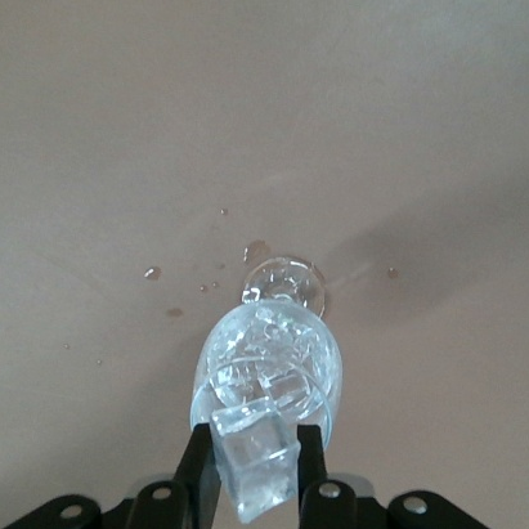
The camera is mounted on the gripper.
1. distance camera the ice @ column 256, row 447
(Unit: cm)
14.7cm
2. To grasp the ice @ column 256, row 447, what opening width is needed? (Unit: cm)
2.4cm
